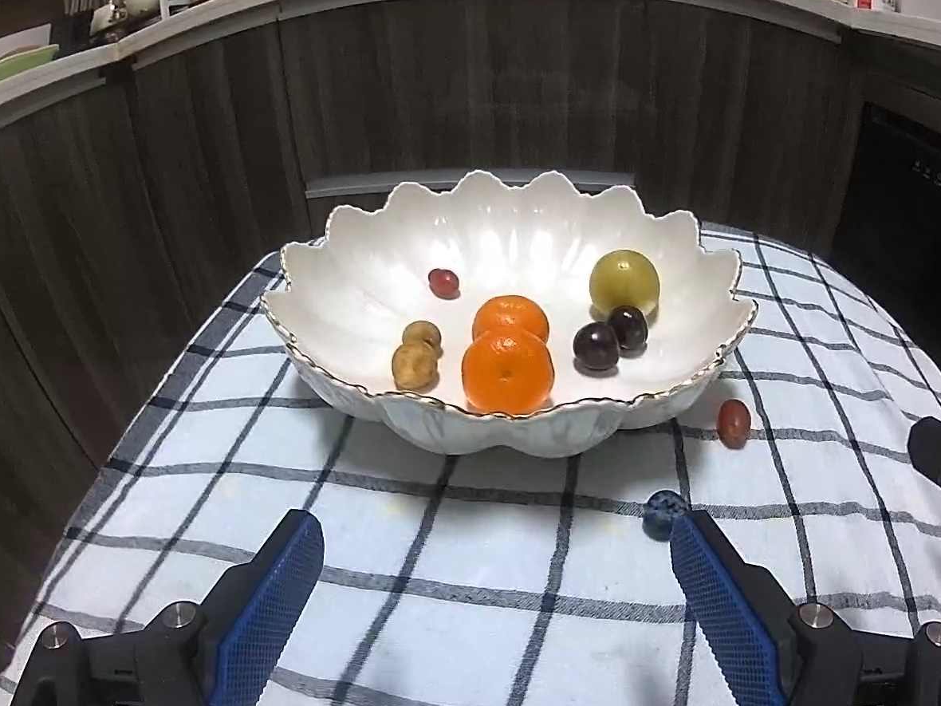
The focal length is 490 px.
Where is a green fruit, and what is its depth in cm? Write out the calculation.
Location: (624, 277)
Edges: (589, 281), (659, 284)
Span in the image = sqrt((659 - 589)^2 + (284 - 281)^2) = 70 px
True span: about 4.5 cm
Distance from the camera = focal length * true span / span in the image = 490 * 4.5 / 70 = 31.5 cm
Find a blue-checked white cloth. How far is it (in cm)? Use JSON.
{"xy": [495, 688], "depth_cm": 15.6}
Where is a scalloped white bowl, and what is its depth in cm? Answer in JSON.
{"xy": [535, 241], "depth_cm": 38.1}
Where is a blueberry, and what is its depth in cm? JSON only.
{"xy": [663, 507], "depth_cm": 20.4}
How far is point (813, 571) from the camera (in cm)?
18.0
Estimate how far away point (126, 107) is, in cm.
64.3
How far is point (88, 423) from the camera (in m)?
0.67
